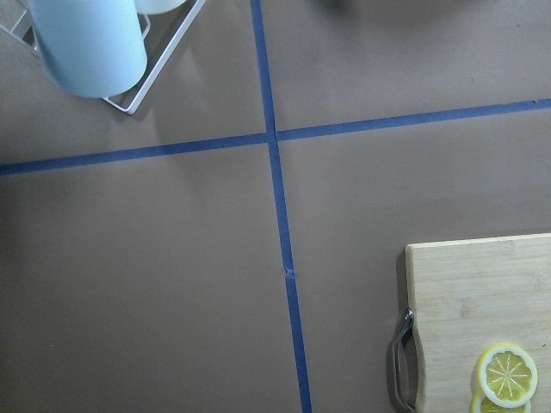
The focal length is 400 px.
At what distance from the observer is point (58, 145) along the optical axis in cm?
39.1

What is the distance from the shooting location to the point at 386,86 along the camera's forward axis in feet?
1.308

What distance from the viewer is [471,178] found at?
40.1cm

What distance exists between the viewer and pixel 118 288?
0.393 meters

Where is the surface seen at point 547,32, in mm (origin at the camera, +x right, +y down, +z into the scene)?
(274, -179, 402)

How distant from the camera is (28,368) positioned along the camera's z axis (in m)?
0.391

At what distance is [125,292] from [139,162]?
12.8 cm

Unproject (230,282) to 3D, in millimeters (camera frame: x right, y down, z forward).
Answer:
(-45, 73, 396)

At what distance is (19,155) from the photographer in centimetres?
39.0

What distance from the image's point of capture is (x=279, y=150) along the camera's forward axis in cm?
39.7

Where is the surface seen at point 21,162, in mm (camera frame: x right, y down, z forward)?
(-248, -46, 390)

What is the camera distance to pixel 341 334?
39.9cm

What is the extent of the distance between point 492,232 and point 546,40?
7.99 inches

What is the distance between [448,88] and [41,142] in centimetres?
40.6

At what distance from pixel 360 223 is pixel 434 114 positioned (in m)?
0.131

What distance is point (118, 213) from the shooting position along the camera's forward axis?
393mm

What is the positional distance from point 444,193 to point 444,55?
13.8 centimetres

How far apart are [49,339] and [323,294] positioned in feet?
0.894
